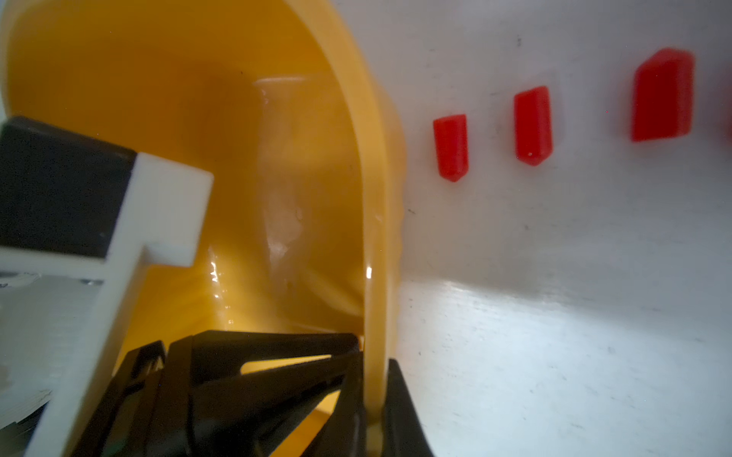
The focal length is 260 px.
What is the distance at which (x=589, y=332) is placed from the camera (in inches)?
4.21

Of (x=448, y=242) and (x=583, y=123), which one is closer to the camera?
(x=583, y=123)

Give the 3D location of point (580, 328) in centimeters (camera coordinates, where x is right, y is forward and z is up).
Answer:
(9.1, 10.8, -4.0)

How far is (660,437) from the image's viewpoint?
10.7cm

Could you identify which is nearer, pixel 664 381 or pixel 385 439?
pixel 385 439

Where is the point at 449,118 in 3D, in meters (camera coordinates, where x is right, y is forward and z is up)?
(0.034, 0.102, 0.041)

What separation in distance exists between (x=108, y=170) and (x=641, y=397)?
0.203 metres

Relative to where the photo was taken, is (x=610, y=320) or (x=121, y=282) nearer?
(x=121, y=282)

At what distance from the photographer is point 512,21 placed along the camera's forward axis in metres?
0.090

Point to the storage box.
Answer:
[374,198]

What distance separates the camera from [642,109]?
8.1 cm

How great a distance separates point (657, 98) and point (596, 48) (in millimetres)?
24

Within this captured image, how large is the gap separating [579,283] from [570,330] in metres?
0.021

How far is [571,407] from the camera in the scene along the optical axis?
11.8cm

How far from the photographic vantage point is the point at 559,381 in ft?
0.385

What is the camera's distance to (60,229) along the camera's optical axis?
0.063 meters

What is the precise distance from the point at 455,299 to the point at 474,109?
0.080 meters

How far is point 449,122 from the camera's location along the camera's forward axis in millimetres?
102
